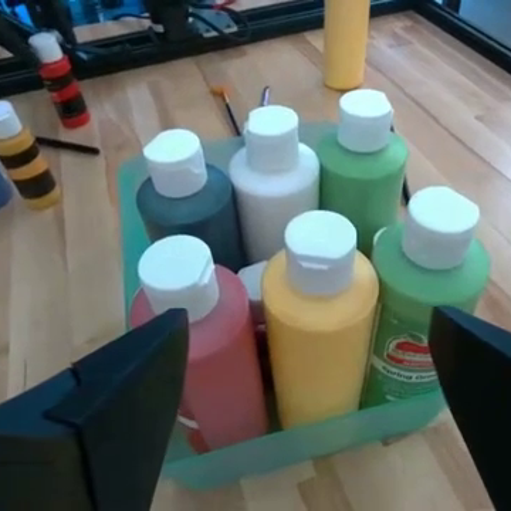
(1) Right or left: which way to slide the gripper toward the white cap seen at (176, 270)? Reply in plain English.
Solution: left
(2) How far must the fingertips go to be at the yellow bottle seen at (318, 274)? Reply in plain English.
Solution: It's 6.3 centimeters.
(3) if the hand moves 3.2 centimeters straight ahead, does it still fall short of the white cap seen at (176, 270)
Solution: yes
